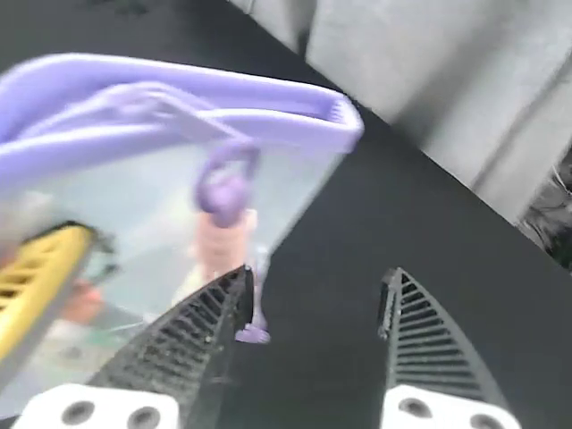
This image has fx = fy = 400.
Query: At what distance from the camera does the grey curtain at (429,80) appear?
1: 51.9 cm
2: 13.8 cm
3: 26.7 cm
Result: 1: 51.9 cm
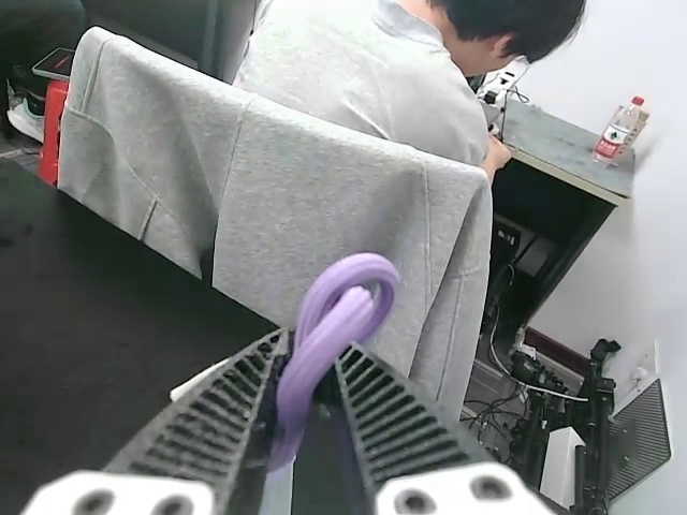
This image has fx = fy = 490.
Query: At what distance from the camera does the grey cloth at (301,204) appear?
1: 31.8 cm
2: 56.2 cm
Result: 2: 56.2 cm
